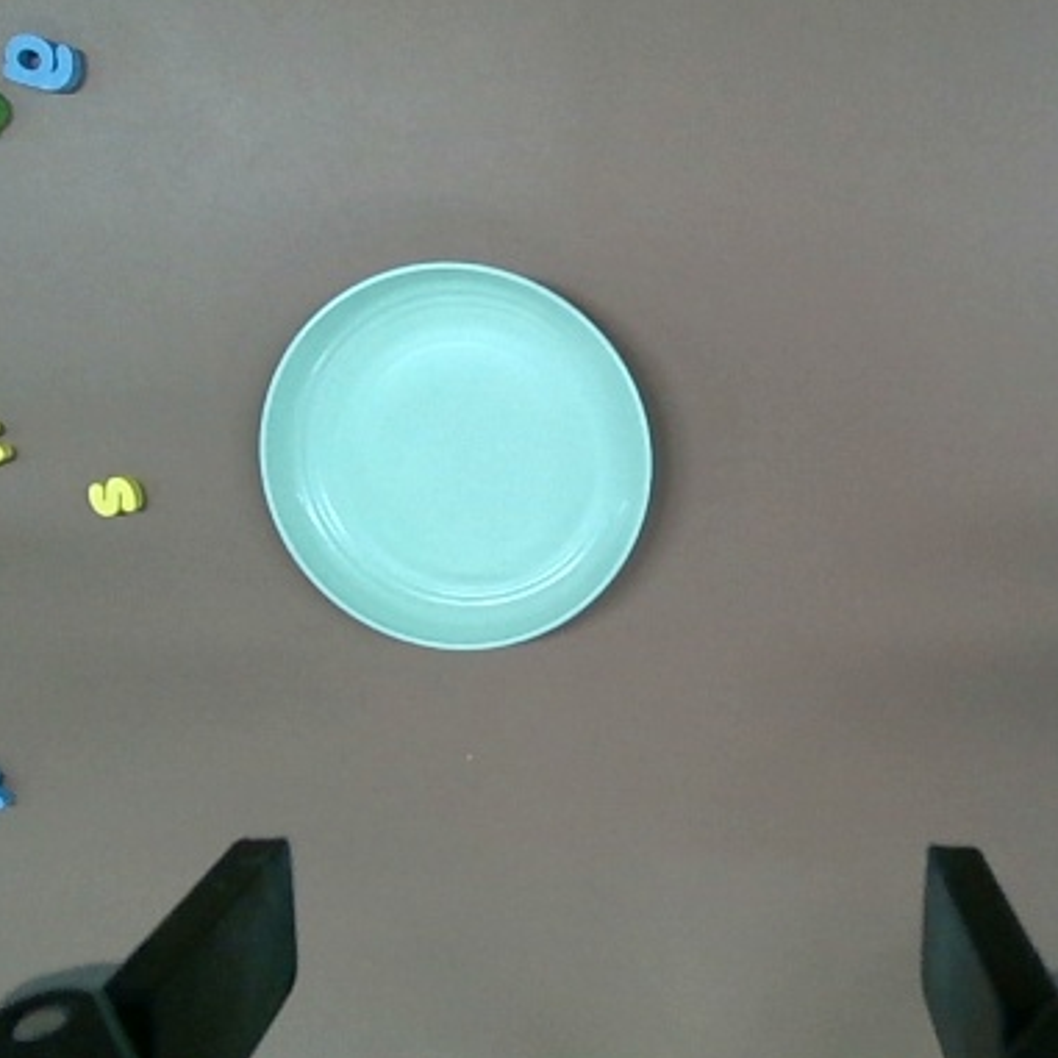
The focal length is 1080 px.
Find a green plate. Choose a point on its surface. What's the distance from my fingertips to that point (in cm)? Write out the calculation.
Where the fingertips would meet: at (619, 870), depth: about 16.4 cm
Green plate: at (454, 454), depth: about 56.5 cm
Forward = object depth - fingertip depth = 56.5 - 16.4 = 40.1 cm
Right of the fingertips: about -11.3 cm
Down from the fingertips: about -7.3 cm
Total distance = sqrt(forward^2 + right^2 + down^2) = sqrt(40.1^2 + (-11.3)^2 + (-7.3)^2) = 42.3 cm
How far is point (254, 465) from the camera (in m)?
0.572
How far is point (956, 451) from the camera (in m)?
0.563
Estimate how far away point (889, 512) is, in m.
0.570
